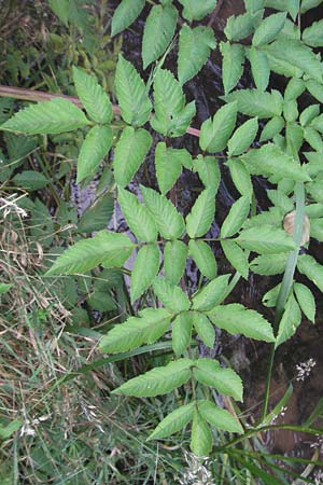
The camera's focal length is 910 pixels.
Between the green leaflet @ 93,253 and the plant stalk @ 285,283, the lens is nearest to the green leaflet.
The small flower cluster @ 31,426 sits 994 millimetres from the camera.
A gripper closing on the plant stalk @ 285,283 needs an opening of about 12 millimetres.
